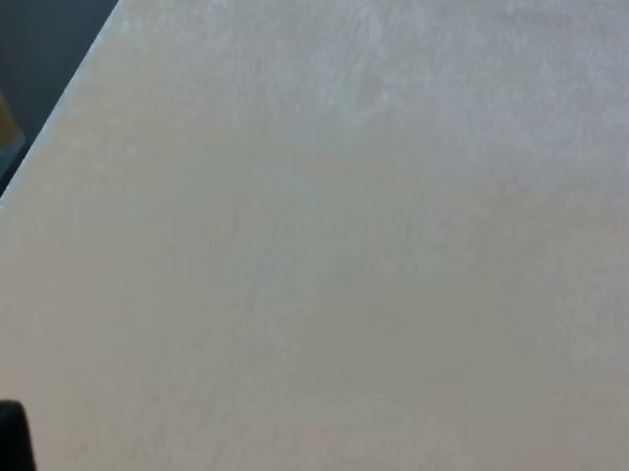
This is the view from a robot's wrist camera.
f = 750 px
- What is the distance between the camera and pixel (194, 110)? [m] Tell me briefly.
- Roughly 0.457 metres.
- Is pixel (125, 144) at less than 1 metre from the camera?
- Yes
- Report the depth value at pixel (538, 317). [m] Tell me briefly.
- Its depth is about 0.372 metres.
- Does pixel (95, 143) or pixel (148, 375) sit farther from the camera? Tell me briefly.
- My answer is pixel (95, 143).
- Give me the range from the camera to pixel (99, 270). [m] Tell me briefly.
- I'd estimate 0.388 metres.
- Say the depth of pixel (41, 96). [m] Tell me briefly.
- 1.075 metres, roughly.
